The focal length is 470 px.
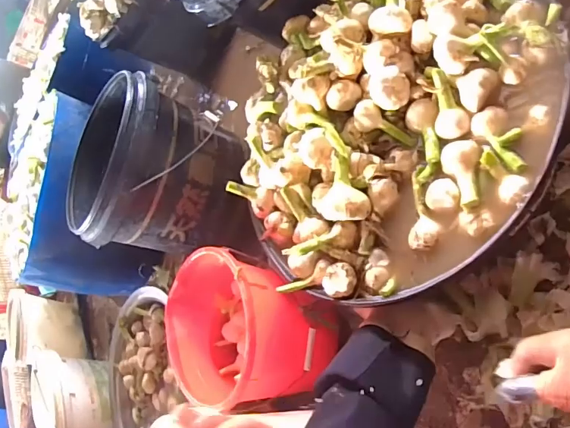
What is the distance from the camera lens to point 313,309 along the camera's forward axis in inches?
32.69

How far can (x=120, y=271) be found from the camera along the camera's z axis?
1452 millimetres

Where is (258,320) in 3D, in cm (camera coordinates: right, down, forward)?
(-5.1, 17.2, 77.4)

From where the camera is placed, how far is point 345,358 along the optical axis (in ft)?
1.94

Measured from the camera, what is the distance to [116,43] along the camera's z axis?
53.85 inches

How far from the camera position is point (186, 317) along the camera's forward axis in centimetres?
90.7

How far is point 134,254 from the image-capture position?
1.39 meters

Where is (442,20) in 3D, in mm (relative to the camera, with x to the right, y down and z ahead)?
(197, -264, 574)

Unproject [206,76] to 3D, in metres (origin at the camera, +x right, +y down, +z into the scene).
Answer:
(-0.301, -0.457, 1.592)

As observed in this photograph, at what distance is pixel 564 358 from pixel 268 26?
2.692 ft

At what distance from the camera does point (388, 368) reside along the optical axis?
0.56 meters

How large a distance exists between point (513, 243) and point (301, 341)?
1.275ft

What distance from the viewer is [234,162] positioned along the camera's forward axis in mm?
1080

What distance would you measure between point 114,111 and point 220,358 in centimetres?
67.9

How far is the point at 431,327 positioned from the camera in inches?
26.25

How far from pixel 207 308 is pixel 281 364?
21.4 centimetres
